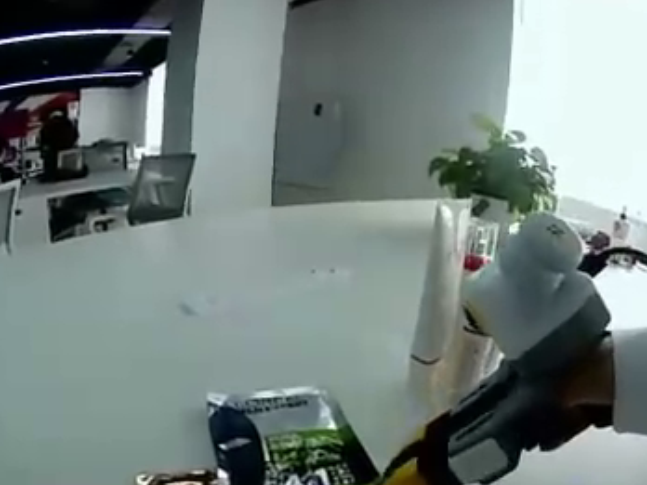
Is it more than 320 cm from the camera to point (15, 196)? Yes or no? no
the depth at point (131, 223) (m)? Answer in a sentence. Relative to the camera, point (131, 223) sits at a depth of 2.096 m.
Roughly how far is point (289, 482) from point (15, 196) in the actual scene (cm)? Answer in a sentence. The vector from point (289, 482) to point (15, 196) has a length of 180.4 cm.
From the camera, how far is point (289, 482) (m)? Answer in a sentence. The depth of point (289, 482) is 0.238 m.
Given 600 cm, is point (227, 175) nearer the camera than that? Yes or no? yes
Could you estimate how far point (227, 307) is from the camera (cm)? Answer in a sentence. From the viewpoint of this photo, point (227, 307) is 51.8 cm away.
